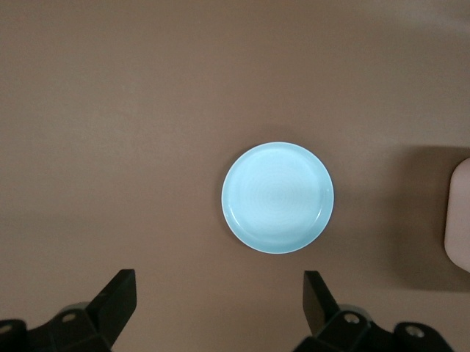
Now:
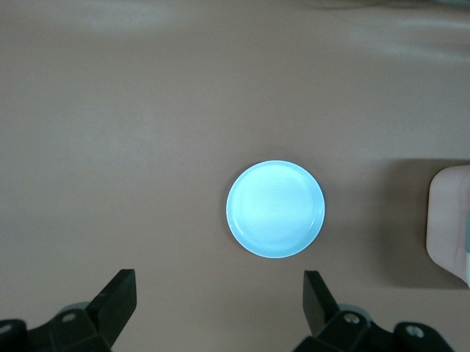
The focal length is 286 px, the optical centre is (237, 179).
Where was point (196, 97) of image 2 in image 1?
[190, 66]
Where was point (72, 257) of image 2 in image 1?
[41, 247]
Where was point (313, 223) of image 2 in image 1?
[319, 214]
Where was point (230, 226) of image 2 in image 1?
[226, 216]
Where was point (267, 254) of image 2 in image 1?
[268, 249]
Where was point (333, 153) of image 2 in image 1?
[345, 137]
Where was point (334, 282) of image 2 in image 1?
[340, 282]
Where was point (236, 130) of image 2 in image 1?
[235, 106]
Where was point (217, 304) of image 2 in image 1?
[208, 305]
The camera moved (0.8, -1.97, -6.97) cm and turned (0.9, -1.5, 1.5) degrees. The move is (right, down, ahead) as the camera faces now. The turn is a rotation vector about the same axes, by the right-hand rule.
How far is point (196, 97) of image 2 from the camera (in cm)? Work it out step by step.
Match in image 1: (190, 66)
Lens distortion: small
Corrected for the turn = (190, 66) rotated by (-0.9, 1.5, -1.5) degrees = (195, 73)
Shift in y = 73 − 97 = -24 px
Pixels from centre = 73 − 179 = -106 px
Depth = (focal length × move down − pixels from centre × move ahead) ÷ shift = (286 × (-1.97) − (-106) × (-6.97)) ÷ (-24) = (-563.42 − 738.82) ÷ (-24) = -1302.24 ÷ (-24) = 54.3 cm
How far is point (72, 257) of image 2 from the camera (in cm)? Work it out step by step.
Match in image 1: (41, 247)
Lens distortion: small
Corrected for the turn = (41, 247) rotated by (-0.9, 1.5, -1.5) degrees = (53, 255)
Shift in x = 53 − 72 = -19 px
Pixels from centre = 53 − 237 = -184 px
Depth = (focal length × move right − pixels from centre × move ahead) ÷ shift = (286 × 0.8 − (-184) × (-6.97)) ÷ (-19) = (228.8 − 1282.48) ÷ (-19) = -1053.68 ÷ (-19) = 55.5 cm
